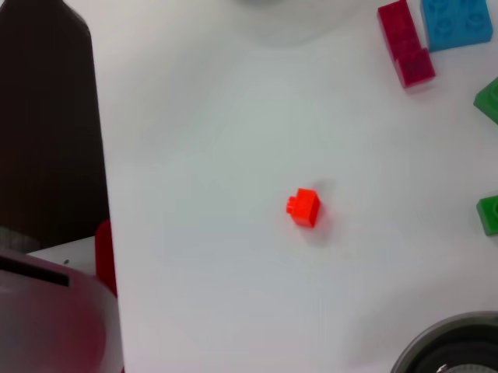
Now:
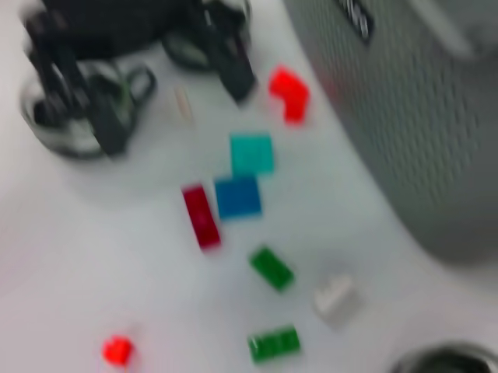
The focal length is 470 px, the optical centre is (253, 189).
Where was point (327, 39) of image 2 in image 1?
out of view
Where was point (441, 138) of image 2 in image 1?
out of view
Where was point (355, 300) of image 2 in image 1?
out of view
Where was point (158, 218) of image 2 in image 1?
[345, 57]
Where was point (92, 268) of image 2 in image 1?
[270, 116]
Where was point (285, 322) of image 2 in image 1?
out of view
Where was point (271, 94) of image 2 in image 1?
out of view
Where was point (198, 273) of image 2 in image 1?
[400, 119]
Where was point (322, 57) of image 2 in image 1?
out of view
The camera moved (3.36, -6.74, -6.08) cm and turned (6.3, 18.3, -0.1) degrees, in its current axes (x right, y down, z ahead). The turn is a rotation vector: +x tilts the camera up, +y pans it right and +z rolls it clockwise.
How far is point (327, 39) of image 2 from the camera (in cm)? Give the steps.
In image 1: out of view, so can't triangulate
Estimated depth: about 34.9 cm
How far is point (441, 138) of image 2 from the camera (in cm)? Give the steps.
In image 1: out of view, so can't triangulate
Estimated depth: about 26.5 cm
